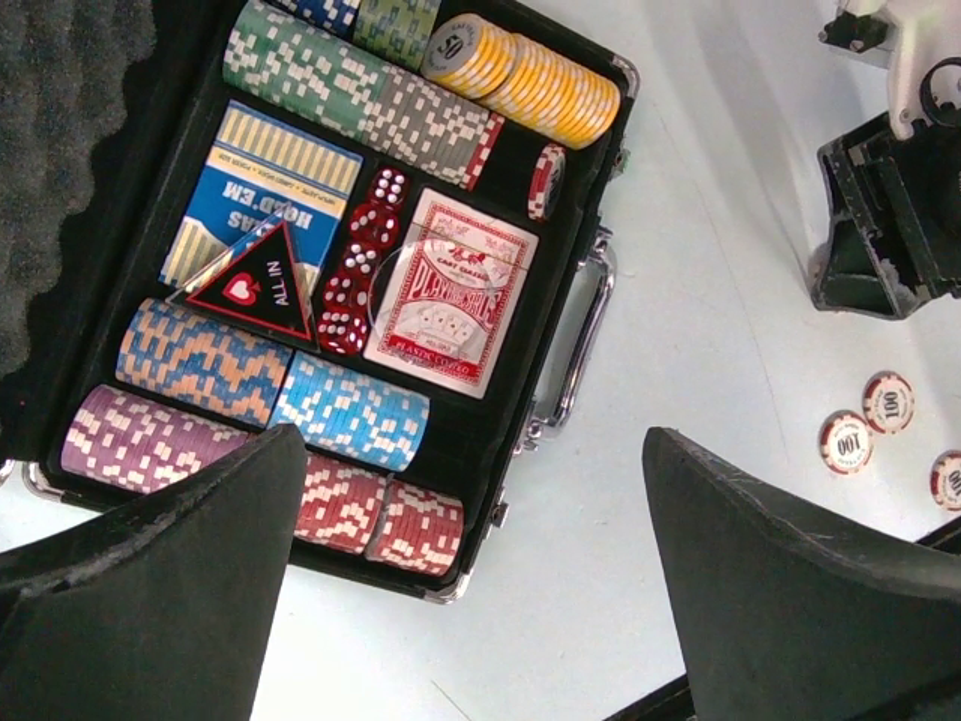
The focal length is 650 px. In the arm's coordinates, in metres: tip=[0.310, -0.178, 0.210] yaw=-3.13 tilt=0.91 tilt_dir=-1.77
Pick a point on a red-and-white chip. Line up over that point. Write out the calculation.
Red-and-white chip: pixel (343, 502)
Where the gripper would land: (386, 400)
Offset right in the picture ≈ -0.021 m
Offset up in the picture ≈ -0.046 m
Picture right, in the arm's axes = (cos(yaw), sin(yaw)) = (cos(-3.13), sin(-3.13)) = (-1.000, -0.012)
Picture up, in the arm's axes = (-sin(yaw), cos(yaw)) = (0.012, -1.000)
Move = offset right × picture right + offset up × picture up = -0.021 × (-1.000, -0.012) + (-0.046) × (0.012, -1.000) = (0.020, 0.046) m
Target = tip + move = (0.310, -0.178) + (0.020, 0.046) = (0.330, -0.132) m
Length of the move = √(0.020² + 0.046²) = 0.050 m
Lined up to begin with (within 0.02 m)? 0.050 ≥ 0.02, so no
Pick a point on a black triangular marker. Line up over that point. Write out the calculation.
Black triangular marker: pixel (250, 293)
Where the gripper would land: (386, 400)
Offset right in the picture ≈ -0.060 m
Offset up in the picture ≈ 0.050 m
Picture right, in the arm's axes = (cos(yaw), sin(yaw)) = (cos(-3.13), sin(-3.13)) = (-1.000, -0.012)
Picture up, in the arm's axes = (-sin(yaw), cos(yaw)) = (0.012, -1.000)
Move = offset right × picture right + offset up × picture up = -0.060 × (-1.000, -0.012) + 0.050 × (0.012, -1.000) = (0.061, -0.049) m
Target = tip + move = (0.310, -0.178) + (0.061, -0.049) = (0.371, -0.227) m
Length of the move = √(0.061² + (-0.049)²) = 0.078 m
Lined up to begin with (within 0.02 m)? 0.078 ≥ 0.02, so no
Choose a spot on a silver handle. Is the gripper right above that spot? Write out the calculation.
Silver handle: pixel (541, 424)
Where the gripper would land: (386, 400)
Offset right in the picture ≈ 0.083 m
Offset up in the picture ≈ -0.015 m
Picture right, in the arm's axes = (cos(yaw), sin(yaw)) = (cos(-3.13), sin(-3.13)) = (-1.000, -0.012)
Picture up, in the arm's axes = (-sin(yaw), cos(yaw)) = (0.012, -1.000)
Move = offset right × picture right + offset up × picture up = 0.083 × (-1.000, -0.012) + (-0.015) × (0.012, -1.000) = (-0.083, 0.014) m
Target = tip + move = (0.310, -0.178) + (-0.083, 0.014) = (0.227, -0.164) m
Length of the move = √((-0.083)² + 0.014²) = 0.084 m
Lined up (within 0.02 m)? 0.084 ≥ 0.02, so no
